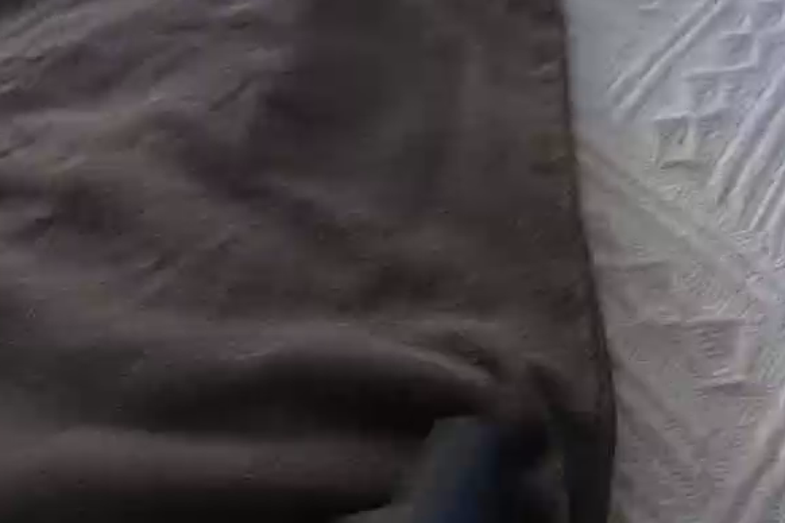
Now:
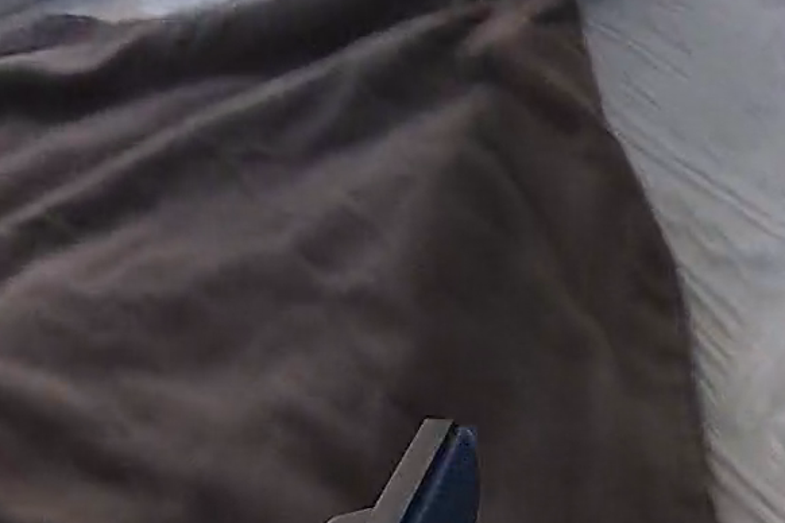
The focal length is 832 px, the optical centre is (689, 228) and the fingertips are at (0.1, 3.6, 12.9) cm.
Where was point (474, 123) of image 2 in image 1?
out of view
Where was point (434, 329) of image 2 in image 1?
[314, 42]
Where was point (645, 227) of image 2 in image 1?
out of view
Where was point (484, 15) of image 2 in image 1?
out of view
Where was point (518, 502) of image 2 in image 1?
[376, 183]
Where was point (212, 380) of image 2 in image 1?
[98, 105]
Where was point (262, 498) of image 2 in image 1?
[124, 188]
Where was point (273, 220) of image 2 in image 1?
out of view
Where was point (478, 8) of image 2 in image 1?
out of view
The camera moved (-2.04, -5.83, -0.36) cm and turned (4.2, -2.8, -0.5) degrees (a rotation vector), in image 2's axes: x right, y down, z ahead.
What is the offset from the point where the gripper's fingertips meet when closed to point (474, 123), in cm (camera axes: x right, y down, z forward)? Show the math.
Match in image 1: out of view, so can't triangulate
Depth: about 24.4 cm
Right of the camera: about -6.5 cm
Down from the camera: about -3.2 cm
From the fingertips = (right, down, depth) - fingertips = (-6.5, -3.2, 24.4) - (0.1, 3.6, 12.9) = (-6.6, -6.8, 11.5) cm
If I closed now, would that point be between the fingertips? no
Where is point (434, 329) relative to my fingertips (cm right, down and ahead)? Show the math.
Match in image 1: (314, 42)
Lens distortion: too large to triangulate
Depth: about 19.6 cm
Right of the camera: about -6.2 cm
Down from the camera: about 2.5 cm
From the fingertips = (right, down, depth) - fingertips = (-6.2, 2.5, 19.6) - (0.1, 3.6, 12.9) = (-6.3, -1.1, 6.7) cm
If I closed now, would that point be between the fingertips? no
